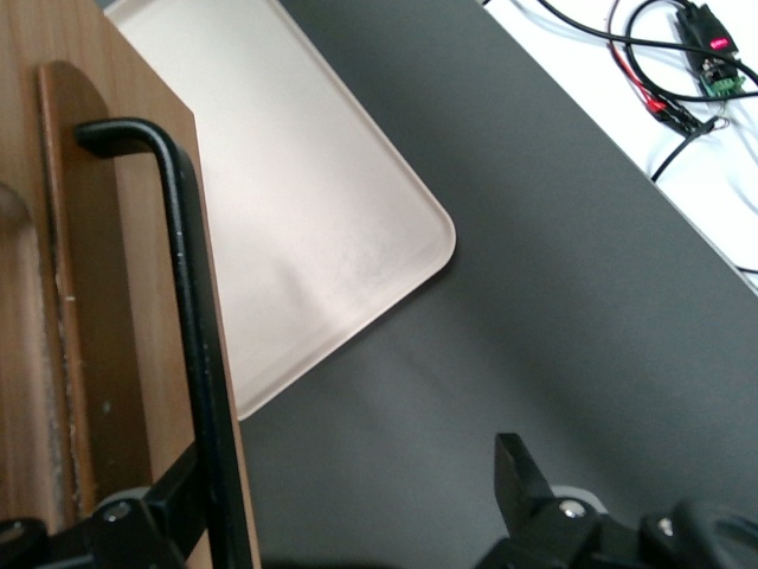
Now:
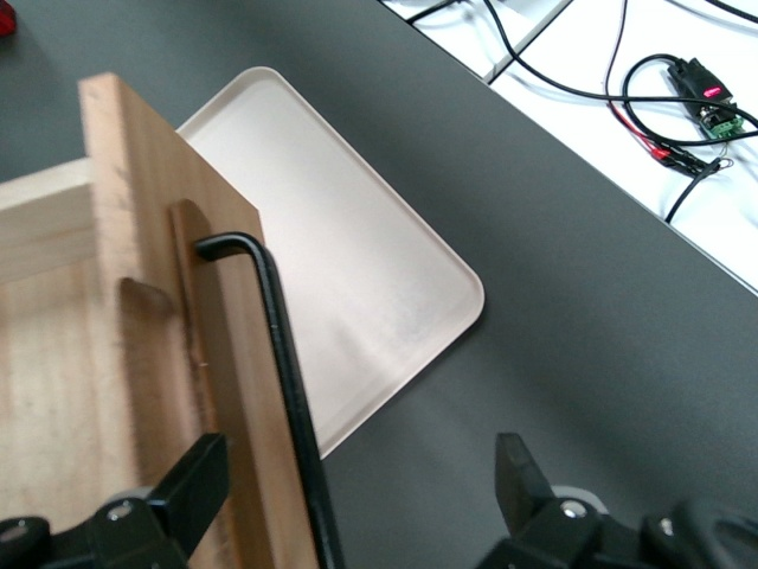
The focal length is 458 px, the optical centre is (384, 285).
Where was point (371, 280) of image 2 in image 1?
[331, 212]
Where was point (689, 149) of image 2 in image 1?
[686, 105]
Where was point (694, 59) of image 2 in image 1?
[705, 6]
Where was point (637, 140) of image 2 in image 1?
[634, 88]
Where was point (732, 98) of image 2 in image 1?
[737, 53]
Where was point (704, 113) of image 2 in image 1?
[706, 66]
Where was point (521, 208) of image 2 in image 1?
[505, 148]
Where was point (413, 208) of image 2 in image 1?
[386, 135]
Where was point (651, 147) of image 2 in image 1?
[648, 98]
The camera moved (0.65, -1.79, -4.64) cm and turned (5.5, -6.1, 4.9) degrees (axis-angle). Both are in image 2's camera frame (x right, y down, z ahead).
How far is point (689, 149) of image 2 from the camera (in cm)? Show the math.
Same point in image 1: (686, 105)
Lens distortion: small
Without the rotation = (686, 105) rotated by (-5.5, 6.1, -4.9) degrees = (732, 114)
Shift in x = 732 − 689 = 43 px
Pixels from centre = 732 − 384 = 348 px
Depth = (focal length × move right − pixels from centre × move ahead) / shift = (458 × 0.65 − 348 × (-4.64)) / 43 = (297.7 − (-1614.72)) / 43 = 1912.42 / 43 = 44.5 cm
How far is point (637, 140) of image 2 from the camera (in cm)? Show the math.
Same point in image 1: (634, 88)
Lens distortion: small
Without the rotation = (634, 88) rotated by (-5.5, 6.1, -4.9) degrees = (673, 105)
Shift in x = 673 − 637 = 36 px
Pixels from centre = 673 − 384 = 289 px
Depth = (focal length × move right − pixels from centre × move ahead) / shift = (458 × 0.65 − 289 × (-4.64)) / 36 = (297.7 − (-1340.96)) / 36 = 1638.66 / 36 = 45.5 cm
